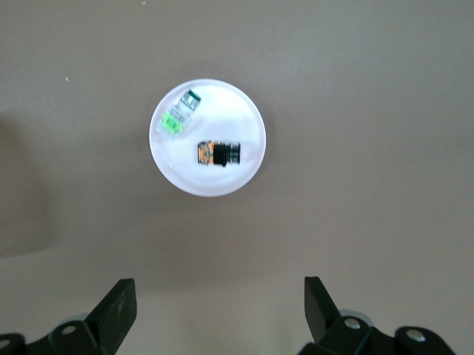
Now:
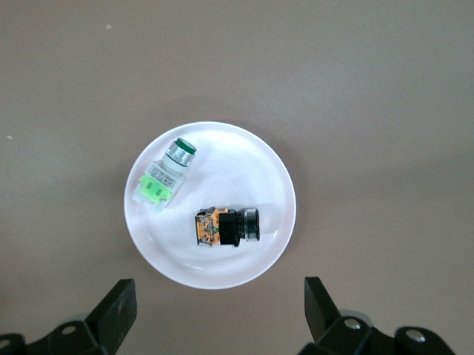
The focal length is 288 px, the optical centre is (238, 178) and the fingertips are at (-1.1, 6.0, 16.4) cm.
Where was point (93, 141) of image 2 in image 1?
[128, 87]
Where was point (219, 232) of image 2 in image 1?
[213, 156]
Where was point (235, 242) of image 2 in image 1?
[223, 163]
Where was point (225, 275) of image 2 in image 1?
[215, 187]
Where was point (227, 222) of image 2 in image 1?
[219, 150]
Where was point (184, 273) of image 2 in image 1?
[187, 184]
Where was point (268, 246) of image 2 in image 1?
[245, 170]
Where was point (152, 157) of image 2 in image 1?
[170, 102]
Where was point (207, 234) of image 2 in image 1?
[204, 157]
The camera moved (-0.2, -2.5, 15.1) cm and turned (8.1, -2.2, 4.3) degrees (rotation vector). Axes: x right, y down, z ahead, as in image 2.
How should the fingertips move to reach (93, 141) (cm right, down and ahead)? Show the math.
Same point in image 1: (128, 87)
Lens distortion: small
Corrected for the turn = (128, 87) rotated by (-8.1, 2.2, -4.3) degrees = (139, 139)
Parallax in x = 139 - 93 = 46 px
Pixels from centre = 139 - 238 = -99 px
Depth = (focal length * move right - pixels from centre * move ahead) / parallax = (288 * (-0.2) - (-99) * 15.1) / 46 = (-57.6 - (-1494.9)) / 46 = 1437.3 / 46 = 31.2 cm
Right of the camera = (x - centre x) * depth / focal length = (93 - 238) * 31.2 / 288 = -15.7 cm
Down from the camera = (y - centre y) * depth / focal length = (141 - 178) * 31.2 / 288 = -4.0 cm
From the fingertips = (right, down, depth) - fingertips = (-15.7, -4.0, 31.2) - (-1.1, 6.0, 16.4) = (-14.6, -10.0, 14.8) cm
Would closing now pinch that exact spot? no
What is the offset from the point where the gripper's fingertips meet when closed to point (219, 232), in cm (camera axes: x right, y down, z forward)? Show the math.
Same point in image 1: (213, 156)
Lens distortion: small
Corrected for the turn = (213, 156) rotated by (-8.1, 2.2, -4.3) degrees = (224, 198)
Parallax in y = 198 - 232 = -34 px
Pixels from centre = 198 - 178 = 20 px
Depth = (focal length * move down - pixels from centre * move ahead) / parallax = (288 * (-2.5) - 20 * 15.1) / (-34) = (-720 - 302) / (-34) = -1022 / (-34) = 30.1 cm
Right of the camera = (x - centre x) * depth / focal length = (219 - 238) * 30.1 / 288 = -2.0 cm
Down from the camera = (y - centre y) * depth / focal length = (232 - 178) * 30.1 / 288 = 5.6 cm
From the fingertips = (right, down, depth) - fingertips = (-2.0, 5.6, 30.1) - (-1.1, 6.0, 16.4) = (-0.9, -0.4, 13.7) cm
Would closing now pinch that exact spot? no
